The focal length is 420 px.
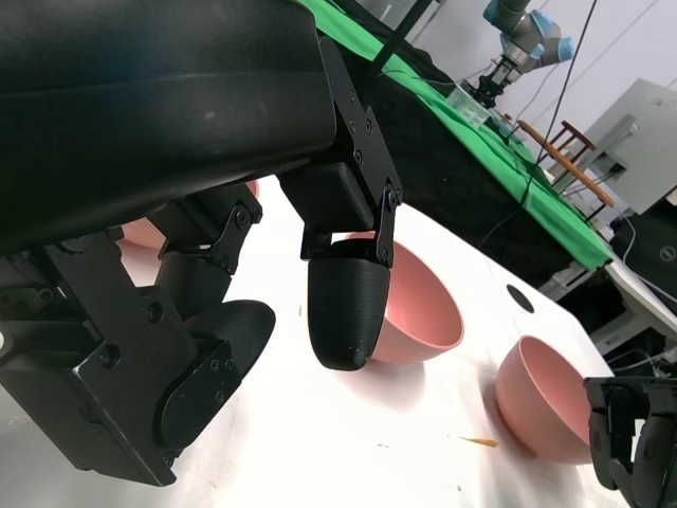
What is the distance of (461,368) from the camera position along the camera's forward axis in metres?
0.397

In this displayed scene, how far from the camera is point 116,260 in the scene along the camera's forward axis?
0.266ft

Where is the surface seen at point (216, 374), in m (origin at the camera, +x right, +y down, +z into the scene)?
(-0.031, 0.030, 0.103)

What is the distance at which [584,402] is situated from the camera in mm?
399

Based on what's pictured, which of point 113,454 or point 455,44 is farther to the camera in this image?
point 455,44

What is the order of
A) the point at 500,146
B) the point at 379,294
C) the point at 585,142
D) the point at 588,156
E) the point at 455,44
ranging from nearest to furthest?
the point at 379,294, the point at 500,146, the point at 585,142, the point at 588,156, the point at 455,44

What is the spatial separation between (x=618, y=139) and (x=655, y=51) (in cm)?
88.2

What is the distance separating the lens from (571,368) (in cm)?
40.9

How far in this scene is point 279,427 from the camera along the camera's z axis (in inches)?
9.11

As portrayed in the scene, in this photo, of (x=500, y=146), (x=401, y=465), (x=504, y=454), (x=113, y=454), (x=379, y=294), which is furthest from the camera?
(x=500, y=146)

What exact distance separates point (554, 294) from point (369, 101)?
33.21 inches

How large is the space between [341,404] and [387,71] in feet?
2.477

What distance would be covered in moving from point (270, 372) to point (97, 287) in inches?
7.50

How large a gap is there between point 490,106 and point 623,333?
3.617ft

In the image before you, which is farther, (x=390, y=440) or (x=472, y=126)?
(x=472, y=126)

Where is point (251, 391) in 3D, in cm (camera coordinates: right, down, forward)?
(-5.3, 7.8, 23.7)

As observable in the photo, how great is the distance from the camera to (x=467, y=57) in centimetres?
196.7

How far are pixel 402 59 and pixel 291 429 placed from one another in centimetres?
106.3

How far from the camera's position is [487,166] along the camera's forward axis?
0.975 m

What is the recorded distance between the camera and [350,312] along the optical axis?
0.410 feet

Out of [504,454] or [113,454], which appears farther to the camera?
[504,454]

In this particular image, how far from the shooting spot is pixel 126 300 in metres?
0.082

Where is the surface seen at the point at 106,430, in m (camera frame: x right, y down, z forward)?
(-0.045, 0.034, 0.079)
